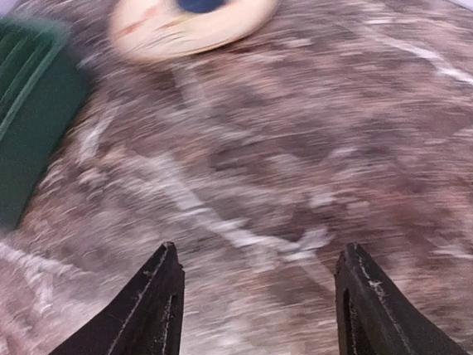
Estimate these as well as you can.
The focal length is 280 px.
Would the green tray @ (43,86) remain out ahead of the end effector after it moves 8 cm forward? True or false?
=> True.
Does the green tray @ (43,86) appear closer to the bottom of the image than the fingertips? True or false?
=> False.
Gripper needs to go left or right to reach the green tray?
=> Left.
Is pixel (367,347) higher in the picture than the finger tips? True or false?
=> False.
